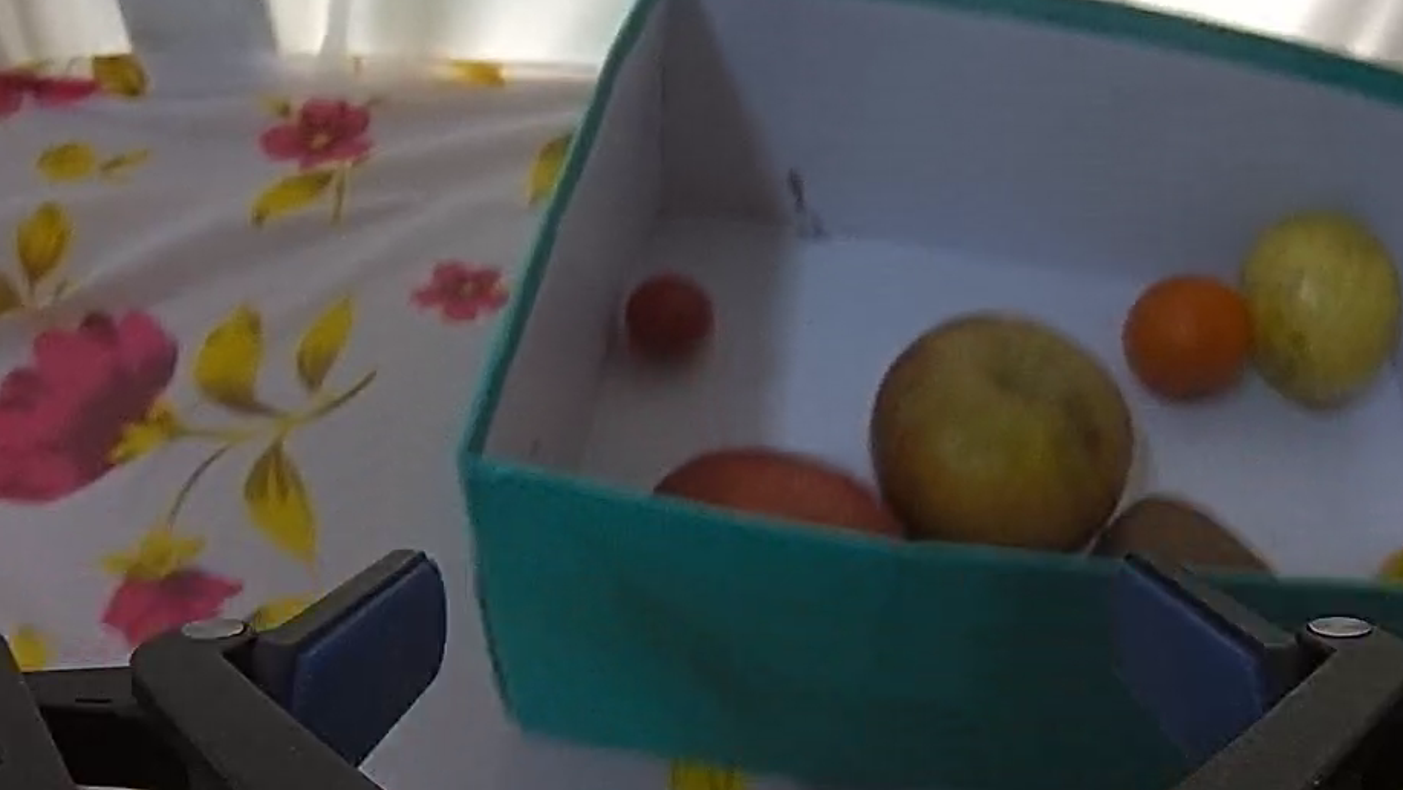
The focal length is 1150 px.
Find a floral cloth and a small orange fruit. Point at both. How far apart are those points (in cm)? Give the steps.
Floral cloth: pixel (100, 357), depth ≈ 33.2 cm
Small orange fruit: pixel (1189, 329), depth ≈ 34.2 cm
Gap in the image plane ≈ 35.2 cm
Depth gap = 34.2 − 33.2 = 1.0 cm
Straight-line distance = √(gap in the image plane² + depth gap²) = √(35.2² + 1.0²) = 35.2 cm
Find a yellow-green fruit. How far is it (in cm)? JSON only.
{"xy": [1316, 274], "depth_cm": 33.9}
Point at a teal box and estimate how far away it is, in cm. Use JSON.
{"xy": [865, 150], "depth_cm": 38.1}
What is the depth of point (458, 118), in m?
0.43
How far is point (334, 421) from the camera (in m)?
0.33
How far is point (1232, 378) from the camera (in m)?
0.37
